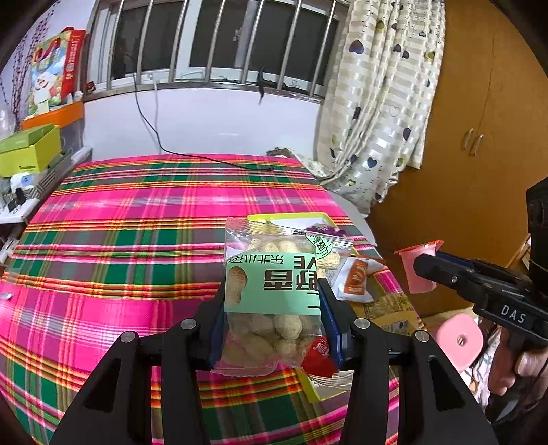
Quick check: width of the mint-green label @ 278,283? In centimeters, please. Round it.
It measures about 5 cm.
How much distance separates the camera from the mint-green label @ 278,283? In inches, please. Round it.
Looks like 4 in.
